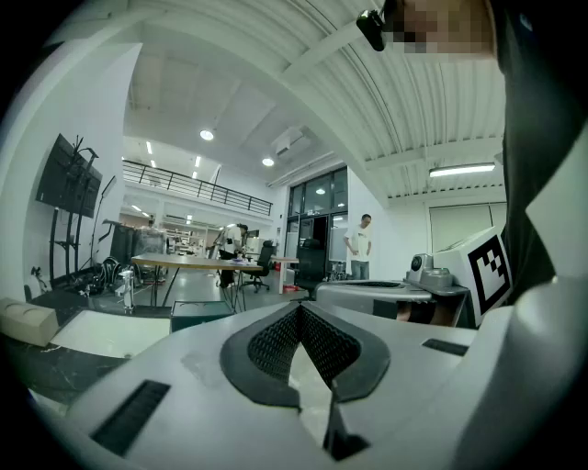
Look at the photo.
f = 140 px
Prompt: Depth estimate for pixel <271, 220>, please. (Unit: centimeters)
Response: Close to 730 centimeters.

Prompt: Depth estimate for pixel <208, 151>, please. (Unit: centimeters)
Response: Close to 511 centimeters.

Prompt: Depth estimate for pixel <281, 128>, please. (Unit: centimeters)
Response: Close to 452 centimeters.

Prompt: Depth estimate for pixel <316, 274>, please. (Unit: centimeters)
Response: Close to 236 centimeters.

Prompt: Depth estimate for pixel <302, 129>, please. (Unit: centimeters)
Response: Close to 437 centimeters.

Prompt: Depth estimate for pixel <252, 129>, please. (Unit: centimeters)
Response: Close to 457 centimeters.

